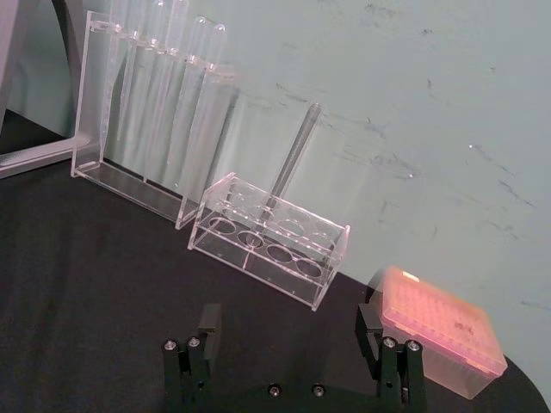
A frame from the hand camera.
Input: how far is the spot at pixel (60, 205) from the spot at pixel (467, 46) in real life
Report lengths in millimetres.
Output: 434 millimetres
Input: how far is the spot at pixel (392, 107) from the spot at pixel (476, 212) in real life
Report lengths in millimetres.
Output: 147 millimetres
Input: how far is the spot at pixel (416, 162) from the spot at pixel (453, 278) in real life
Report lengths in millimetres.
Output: 150 millimetres
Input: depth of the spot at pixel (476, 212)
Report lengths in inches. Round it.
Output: 14 inches
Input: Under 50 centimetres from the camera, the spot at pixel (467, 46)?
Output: yes
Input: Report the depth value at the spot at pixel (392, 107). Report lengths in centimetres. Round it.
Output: 35 centimetres
